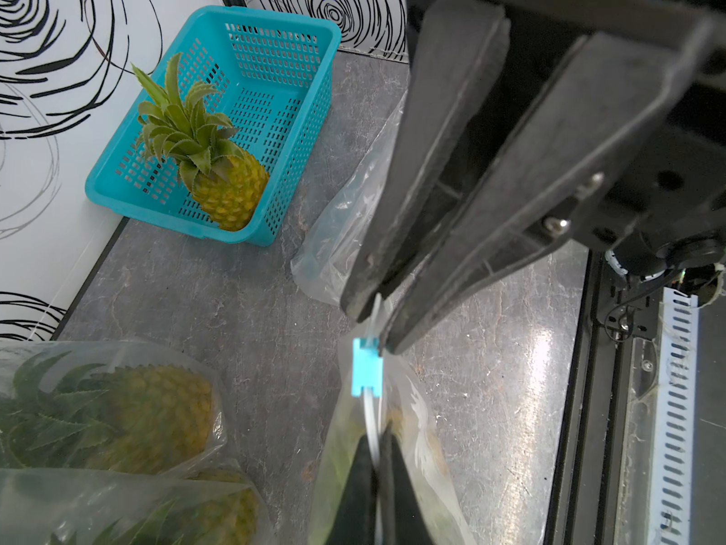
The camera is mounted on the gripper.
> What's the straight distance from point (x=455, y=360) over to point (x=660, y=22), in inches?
14.6
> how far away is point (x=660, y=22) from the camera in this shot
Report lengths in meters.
0.058
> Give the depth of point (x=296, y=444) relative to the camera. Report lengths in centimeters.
38.6
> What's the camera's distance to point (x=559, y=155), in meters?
0.062
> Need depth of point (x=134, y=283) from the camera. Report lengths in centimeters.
49.2
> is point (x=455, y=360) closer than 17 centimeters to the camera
Nope.
